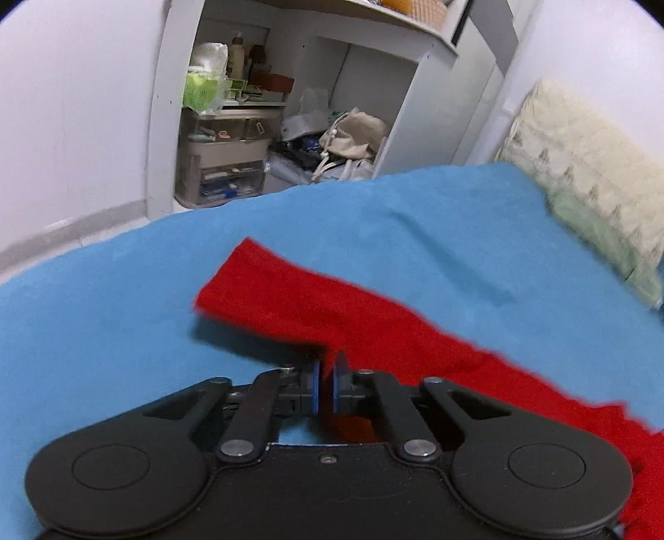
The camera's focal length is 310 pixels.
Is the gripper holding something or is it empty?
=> Holding a red cloth
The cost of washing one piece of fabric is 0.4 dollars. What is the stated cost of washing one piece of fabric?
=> The stated cost is 0.4 dollars.
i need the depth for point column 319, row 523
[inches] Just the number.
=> 1.6
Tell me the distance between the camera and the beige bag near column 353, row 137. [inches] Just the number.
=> 29.4
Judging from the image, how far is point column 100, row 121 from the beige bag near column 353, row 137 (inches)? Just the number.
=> 25.9
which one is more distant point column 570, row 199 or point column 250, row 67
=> point column 570, row 199
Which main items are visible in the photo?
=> Gripper, red cloth, blue sheet, pillow, shelves, plastic drawers, bags
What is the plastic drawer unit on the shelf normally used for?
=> It is normally used for storing and organising small items.
